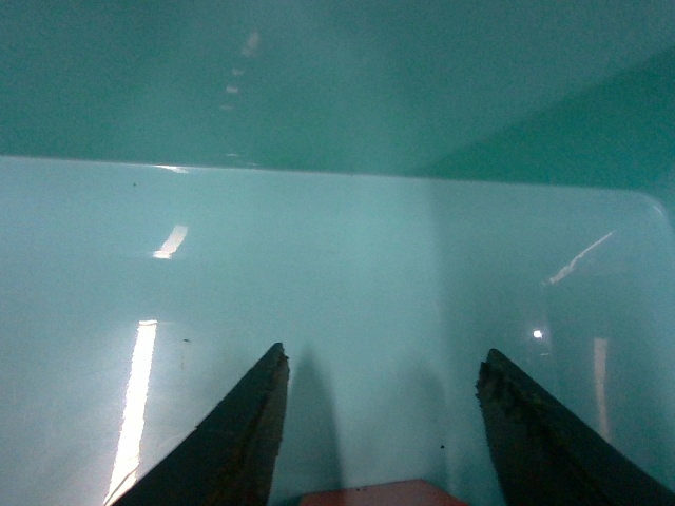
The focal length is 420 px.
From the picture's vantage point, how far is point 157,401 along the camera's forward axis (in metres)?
0.108

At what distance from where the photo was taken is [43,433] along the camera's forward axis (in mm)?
104

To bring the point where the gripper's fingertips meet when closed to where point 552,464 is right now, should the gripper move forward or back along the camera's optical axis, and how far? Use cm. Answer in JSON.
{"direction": "back", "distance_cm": 3.1}

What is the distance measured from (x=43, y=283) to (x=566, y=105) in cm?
15.2

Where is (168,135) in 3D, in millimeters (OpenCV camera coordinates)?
(-52, -37, 122)

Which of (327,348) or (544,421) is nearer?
(544,421)

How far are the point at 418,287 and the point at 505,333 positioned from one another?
2.8 centimetres

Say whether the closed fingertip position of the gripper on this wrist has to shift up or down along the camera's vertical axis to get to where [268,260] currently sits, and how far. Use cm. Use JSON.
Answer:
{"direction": "up", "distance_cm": 2.3}

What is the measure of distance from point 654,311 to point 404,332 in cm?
7.8

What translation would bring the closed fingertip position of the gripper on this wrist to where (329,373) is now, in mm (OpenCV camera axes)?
(-13, 7, 12)

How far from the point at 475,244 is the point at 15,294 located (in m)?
0.134

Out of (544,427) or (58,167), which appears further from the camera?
(58,167)

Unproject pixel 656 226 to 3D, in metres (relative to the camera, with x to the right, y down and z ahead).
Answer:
(0.103, -0.012, 0.137)

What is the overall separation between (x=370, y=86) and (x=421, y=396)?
0.269 ft

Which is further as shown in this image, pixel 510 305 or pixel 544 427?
pixel 510 305

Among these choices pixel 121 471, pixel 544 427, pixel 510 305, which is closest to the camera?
pixel 544 427

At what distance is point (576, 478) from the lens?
64 mm

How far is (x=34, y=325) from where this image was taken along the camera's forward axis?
11.4cm

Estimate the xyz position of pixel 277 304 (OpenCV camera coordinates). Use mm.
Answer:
(-19, 12, 120)

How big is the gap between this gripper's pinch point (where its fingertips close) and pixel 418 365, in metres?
0.019

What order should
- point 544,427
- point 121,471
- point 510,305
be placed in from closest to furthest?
point 544,427, point 121,471, point 510,305

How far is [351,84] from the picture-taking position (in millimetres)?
105

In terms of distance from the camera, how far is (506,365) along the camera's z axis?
0.294ft

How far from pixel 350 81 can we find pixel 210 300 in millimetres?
70

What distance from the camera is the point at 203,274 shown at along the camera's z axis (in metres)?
0.122

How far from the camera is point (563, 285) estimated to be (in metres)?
0.128

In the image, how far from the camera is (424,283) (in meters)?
0.125
